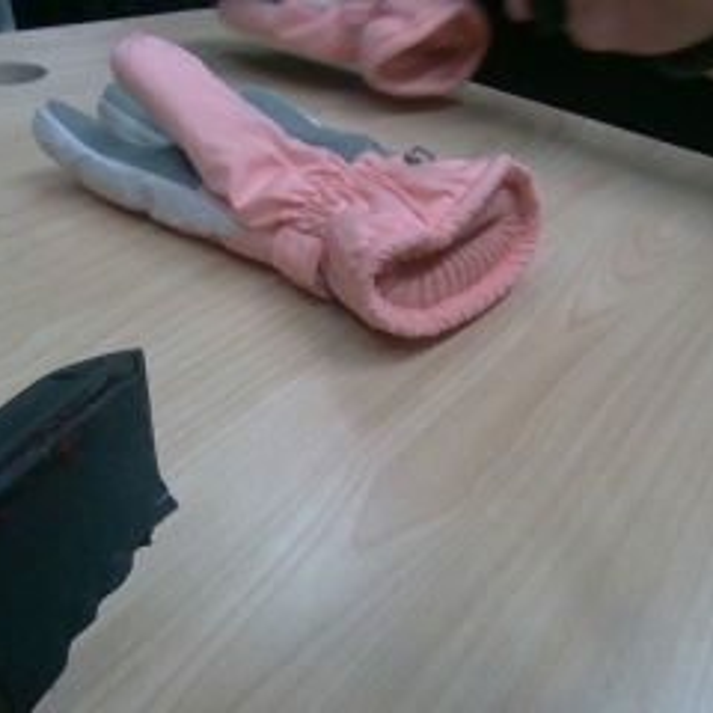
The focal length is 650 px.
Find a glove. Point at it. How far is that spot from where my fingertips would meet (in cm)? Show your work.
Where the fingertips would meet: pixel (459, 400), depth ≈ 11.4 cm
Glove: pixel (396, 236), depth ≈ 20.0 cm
Ahead = object depth − fingertip depth = 20.0 − 11.4 = 8.6 cm
Right of the fingertips ≈ -1.2 cm
Down from the fingertips ≈ -4.5 cm
Total distance = √(ahead² + right² + down²) = √(8.6² + (-1.2)² + (-4.5)²) = 9.8 cm
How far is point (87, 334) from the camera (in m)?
0.21
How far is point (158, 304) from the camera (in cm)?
22.7
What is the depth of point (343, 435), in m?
0.19
